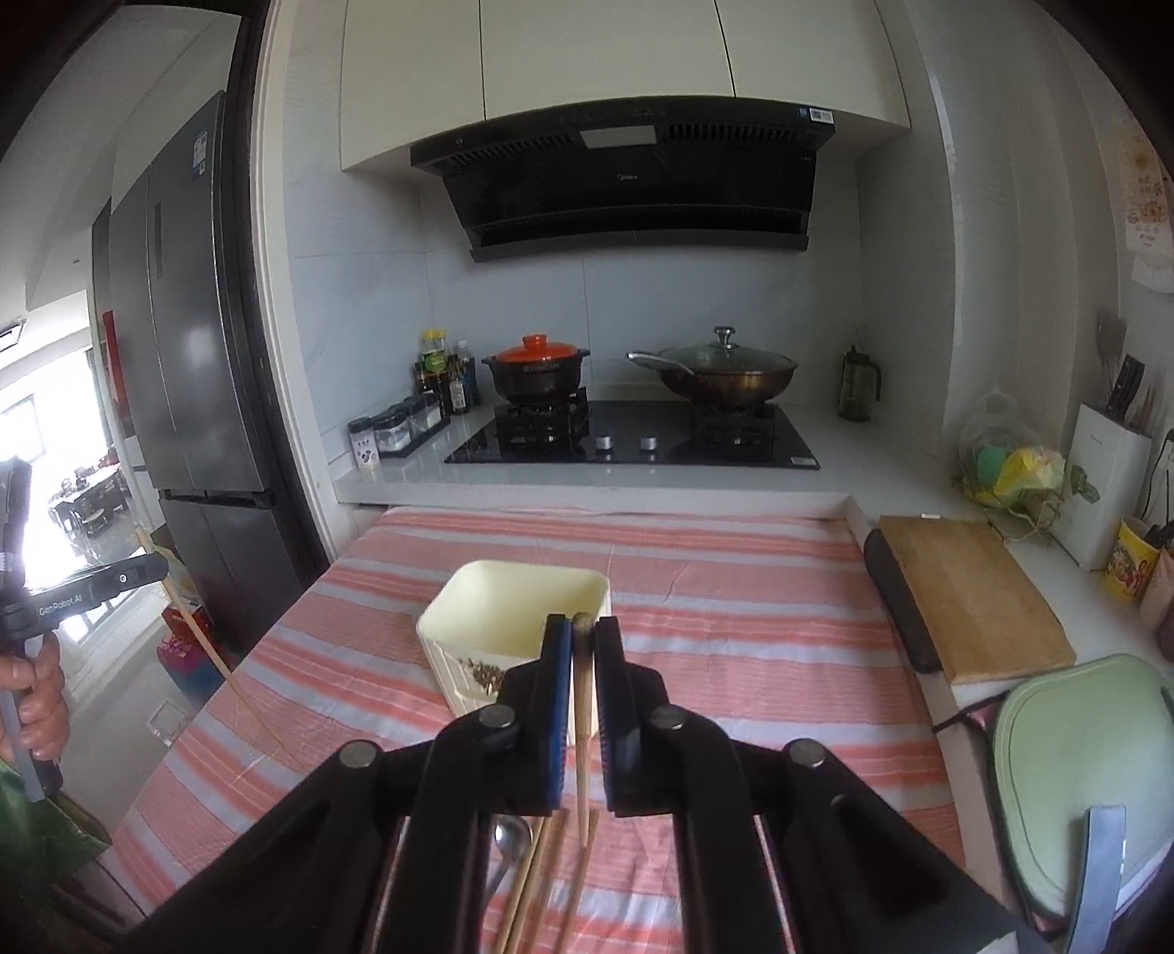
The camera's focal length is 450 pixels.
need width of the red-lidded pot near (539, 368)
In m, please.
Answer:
0.204m
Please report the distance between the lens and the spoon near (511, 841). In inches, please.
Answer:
11.6in
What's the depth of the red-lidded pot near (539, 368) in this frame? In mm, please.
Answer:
934mm
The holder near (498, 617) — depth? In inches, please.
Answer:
18.5in
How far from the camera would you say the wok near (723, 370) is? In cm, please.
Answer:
79.7cm
